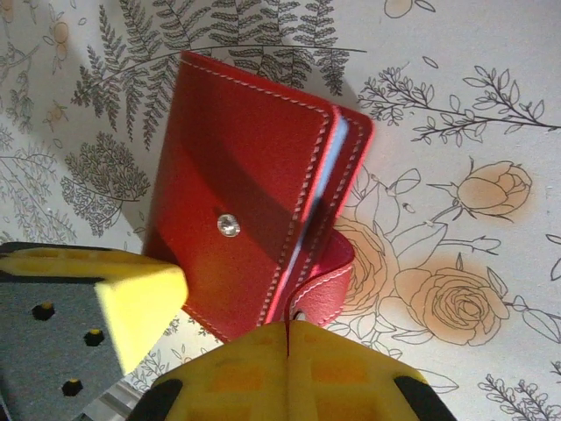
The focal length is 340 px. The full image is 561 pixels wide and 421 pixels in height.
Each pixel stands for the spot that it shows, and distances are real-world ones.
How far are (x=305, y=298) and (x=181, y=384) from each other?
0.181 ft

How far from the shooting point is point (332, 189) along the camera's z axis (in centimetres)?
11.1

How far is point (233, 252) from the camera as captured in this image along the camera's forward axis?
0.414ft

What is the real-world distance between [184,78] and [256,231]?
2.36 inches

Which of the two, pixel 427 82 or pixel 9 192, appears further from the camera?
pixel 9 192

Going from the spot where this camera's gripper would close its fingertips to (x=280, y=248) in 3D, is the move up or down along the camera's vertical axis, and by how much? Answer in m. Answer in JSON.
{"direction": "up", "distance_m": 0.023}

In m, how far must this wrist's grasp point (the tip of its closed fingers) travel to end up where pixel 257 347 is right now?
0.02

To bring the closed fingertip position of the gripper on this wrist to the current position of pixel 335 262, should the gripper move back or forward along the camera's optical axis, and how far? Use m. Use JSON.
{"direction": "forward", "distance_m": 0.030}

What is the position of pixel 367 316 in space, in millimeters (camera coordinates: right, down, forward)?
(32, 39, 127)

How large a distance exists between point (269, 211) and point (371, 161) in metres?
0.04

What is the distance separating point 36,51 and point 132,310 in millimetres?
179

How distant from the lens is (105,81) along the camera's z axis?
0.18 metres

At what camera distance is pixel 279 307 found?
12.6cm

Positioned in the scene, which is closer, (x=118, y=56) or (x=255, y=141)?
(x=255, y=141)

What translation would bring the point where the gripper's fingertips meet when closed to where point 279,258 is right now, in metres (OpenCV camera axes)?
(-0.003, -0.019, 0.024)

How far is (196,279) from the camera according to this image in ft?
0.46

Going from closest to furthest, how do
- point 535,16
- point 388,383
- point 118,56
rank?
point 388,383
point 535,16
point 118,56

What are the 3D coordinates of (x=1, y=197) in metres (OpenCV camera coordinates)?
(-0.203, -0.009, 0.244)

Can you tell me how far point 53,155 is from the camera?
20.6 cm

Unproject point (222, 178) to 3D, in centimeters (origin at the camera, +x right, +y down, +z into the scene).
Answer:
(-2.2, -1.1, 12.1)

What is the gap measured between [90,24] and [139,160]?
7.6cm

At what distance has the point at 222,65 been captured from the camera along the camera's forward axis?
0.374 ft

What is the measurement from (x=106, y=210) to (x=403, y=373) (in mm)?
177

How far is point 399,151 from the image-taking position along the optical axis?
11.4 centimetres

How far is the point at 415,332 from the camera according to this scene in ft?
0.39

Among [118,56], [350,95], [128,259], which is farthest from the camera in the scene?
[118,56]

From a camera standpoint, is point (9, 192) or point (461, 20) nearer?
point (461, 20)
